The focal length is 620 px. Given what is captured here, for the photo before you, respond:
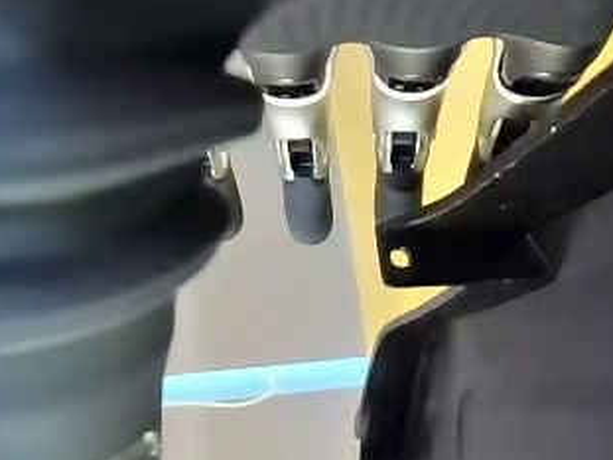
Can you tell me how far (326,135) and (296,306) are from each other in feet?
1.707

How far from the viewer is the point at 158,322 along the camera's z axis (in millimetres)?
73

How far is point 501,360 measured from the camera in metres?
0.201

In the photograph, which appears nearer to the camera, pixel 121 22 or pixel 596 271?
pixel 121 22

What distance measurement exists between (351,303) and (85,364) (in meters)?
0.601

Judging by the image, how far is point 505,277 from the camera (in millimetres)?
170

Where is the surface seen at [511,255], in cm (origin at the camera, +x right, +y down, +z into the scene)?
(5.6, 0.7, 16.6)

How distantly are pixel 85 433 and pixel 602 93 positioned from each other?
8.9 centimetres

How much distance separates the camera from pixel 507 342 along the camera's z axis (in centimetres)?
19.8

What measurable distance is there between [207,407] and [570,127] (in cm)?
56.8

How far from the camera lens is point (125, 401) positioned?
75 mm

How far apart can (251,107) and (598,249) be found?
5.03 inches

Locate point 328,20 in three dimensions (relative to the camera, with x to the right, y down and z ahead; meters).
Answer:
(0.003, -0.025, 0.083)

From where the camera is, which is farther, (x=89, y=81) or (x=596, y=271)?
(x=596, y=271)

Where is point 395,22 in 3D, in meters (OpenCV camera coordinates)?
(0.011, -0.026, 0.084)

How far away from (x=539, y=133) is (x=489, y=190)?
0.077 ft

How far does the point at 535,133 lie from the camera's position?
11.3 cm

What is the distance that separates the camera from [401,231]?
0.146 metres

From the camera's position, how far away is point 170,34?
0.189 ft

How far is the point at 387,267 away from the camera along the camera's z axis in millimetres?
147
